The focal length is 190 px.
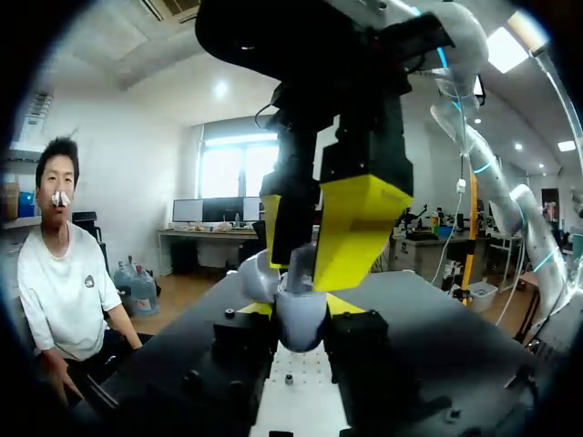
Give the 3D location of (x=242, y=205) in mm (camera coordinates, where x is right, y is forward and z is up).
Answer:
(-776, 2518, 237)

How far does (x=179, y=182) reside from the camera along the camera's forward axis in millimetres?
2755

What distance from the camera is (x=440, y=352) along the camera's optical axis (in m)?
0.19

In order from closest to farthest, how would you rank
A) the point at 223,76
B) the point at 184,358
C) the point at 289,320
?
the point at 289,320 → the point at 184,358 → the point at 223,76

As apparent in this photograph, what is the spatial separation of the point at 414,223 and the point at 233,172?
290.8 centimetres

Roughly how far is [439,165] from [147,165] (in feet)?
14.88

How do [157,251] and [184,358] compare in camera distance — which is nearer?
[184,358]

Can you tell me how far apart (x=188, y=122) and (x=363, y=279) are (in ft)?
11.35

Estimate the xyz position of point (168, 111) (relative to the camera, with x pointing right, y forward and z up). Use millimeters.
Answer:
(-2021, 2068, 1717)

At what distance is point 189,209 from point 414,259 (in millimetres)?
2843

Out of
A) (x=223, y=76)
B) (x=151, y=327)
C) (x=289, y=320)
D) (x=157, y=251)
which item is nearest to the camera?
(x=289, y=320)

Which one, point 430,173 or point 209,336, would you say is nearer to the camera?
point 209,336

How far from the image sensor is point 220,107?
2.33m

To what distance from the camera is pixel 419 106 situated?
86.56 inches

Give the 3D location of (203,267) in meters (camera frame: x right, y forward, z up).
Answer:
(-1.632, 2.899, -0.753)

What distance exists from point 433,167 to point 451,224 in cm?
108.0

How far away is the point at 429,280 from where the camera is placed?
4.258ft

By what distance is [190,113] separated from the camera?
7.528ft

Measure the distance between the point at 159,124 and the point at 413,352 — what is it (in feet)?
11.20

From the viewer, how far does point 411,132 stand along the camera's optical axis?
2518mm

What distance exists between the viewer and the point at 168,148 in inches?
92.59

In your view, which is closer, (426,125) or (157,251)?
(157,251)

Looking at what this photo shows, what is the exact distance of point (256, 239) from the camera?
221.7cm
